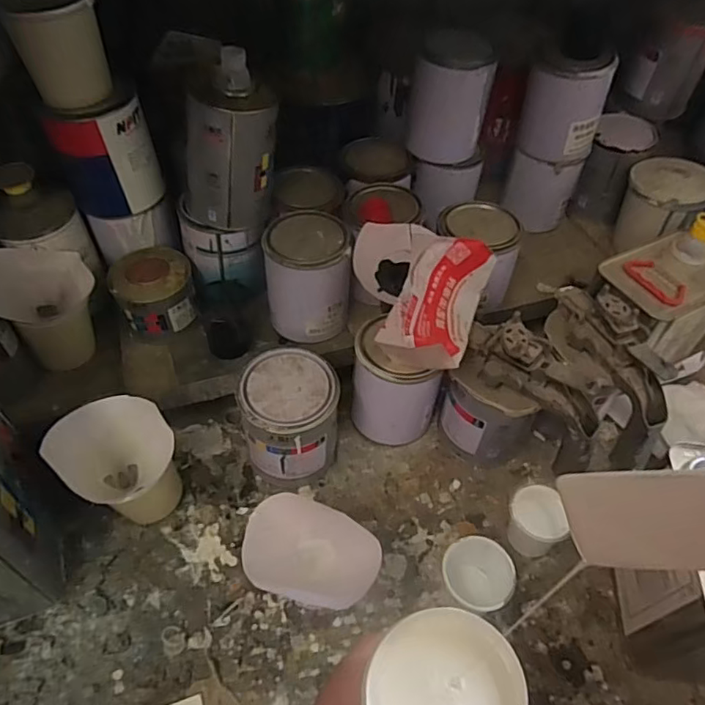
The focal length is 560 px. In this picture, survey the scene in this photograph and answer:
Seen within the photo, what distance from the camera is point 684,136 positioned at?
3.346 feet

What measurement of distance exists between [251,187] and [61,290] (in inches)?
10.81

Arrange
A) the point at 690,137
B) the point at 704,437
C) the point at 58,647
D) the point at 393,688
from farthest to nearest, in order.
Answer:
1. the point at 690,137
2. the point at 704,437
3. the point at 58,647
4. the point at 393,688

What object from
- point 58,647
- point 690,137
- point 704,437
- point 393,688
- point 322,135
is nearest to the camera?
point 393,688

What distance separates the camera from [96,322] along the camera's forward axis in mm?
714

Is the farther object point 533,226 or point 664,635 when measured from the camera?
point 533,226

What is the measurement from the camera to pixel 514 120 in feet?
2.918

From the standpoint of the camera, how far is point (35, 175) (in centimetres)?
66.8

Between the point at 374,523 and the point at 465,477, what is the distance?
12.5cm

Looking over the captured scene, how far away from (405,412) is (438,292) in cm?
15.5

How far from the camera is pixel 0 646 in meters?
0.547

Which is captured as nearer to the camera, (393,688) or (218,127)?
(393,688)

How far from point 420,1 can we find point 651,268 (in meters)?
0.661

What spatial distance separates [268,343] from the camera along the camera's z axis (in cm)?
72.7

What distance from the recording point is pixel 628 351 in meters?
0.603

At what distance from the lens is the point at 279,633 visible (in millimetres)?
569

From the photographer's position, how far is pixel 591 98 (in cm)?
73.7

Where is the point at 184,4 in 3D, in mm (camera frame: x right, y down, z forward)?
(-239, -493, 799)

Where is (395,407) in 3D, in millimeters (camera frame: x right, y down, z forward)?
(51, 65, 664)

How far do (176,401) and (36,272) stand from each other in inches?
8.87

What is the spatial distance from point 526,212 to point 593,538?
81.1 cm

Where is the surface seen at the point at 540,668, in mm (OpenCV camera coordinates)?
(186, 313, 557)

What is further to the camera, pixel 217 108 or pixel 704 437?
pixel 704 437
